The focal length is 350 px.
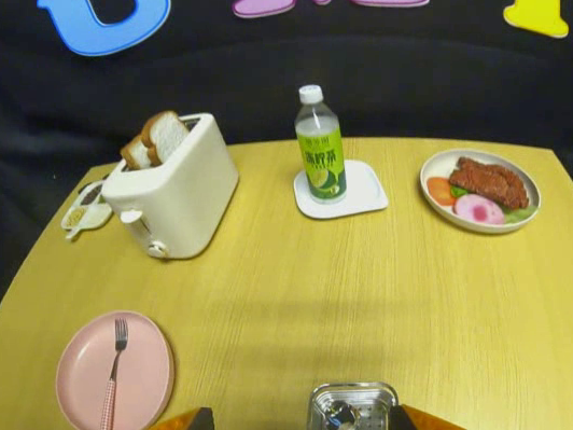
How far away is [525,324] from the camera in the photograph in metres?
0.332

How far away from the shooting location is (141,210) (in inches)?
18.19

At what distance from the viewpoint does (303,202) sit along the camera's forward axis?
0.571 meters

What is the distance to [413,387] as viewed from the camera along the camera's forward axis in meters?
0.313

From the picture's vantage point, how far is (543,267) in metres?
0.385

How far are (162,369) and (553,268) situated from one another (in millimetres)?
549

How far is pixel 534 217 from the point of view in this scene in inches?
17.92

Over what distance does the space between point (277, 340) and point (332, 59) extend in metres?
0.584

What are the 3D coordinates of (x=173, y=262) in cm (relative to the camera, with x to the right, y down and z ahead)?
(-18.2, 8.2, 54.6)

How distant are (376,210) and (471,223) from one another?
0.147 meters

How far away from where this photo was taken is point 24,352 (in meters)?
0.462

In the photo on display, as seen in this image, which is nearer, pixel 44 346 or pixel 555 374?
pixel 555 374

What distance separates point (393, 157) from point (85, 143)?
0.818m

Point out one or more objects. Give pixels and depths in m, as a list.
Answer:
- pink plate (144, 386): 0.373 m

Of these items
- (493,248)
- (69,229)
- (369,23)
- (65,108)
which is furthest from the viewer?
(65,108)

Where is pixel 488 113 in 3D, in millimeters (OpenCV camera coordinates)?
(426, -276, 654)

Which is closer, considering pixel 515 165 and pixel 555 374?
pixel 555 374

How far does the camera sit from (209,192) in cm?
55.2
